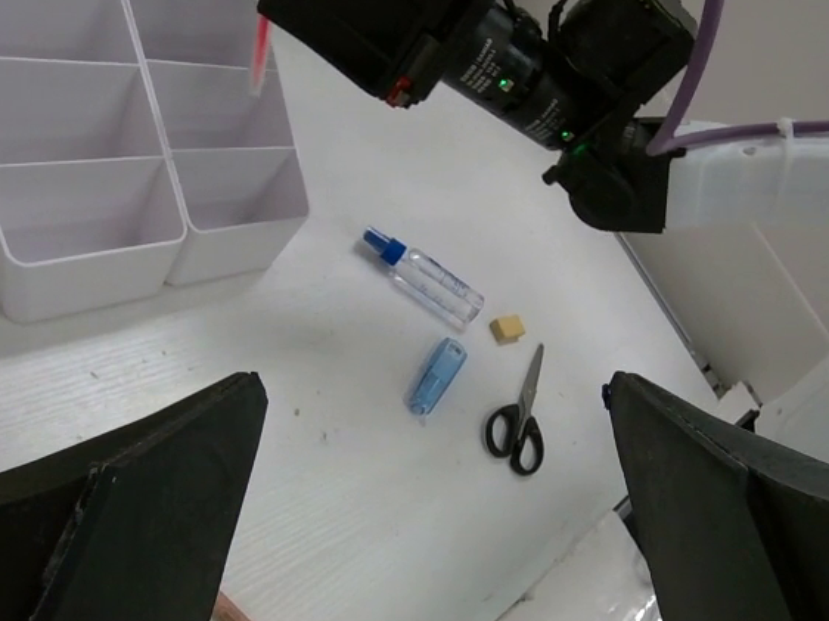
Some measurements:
Input: how much to nudge the hand left or right for the trays at (71,261)
Output: For the trays at (71,261): 20.5 cm left.
Input: How much distance separates the camera from the trays at (71,261)?
Output: 31.2 cm, roughly.
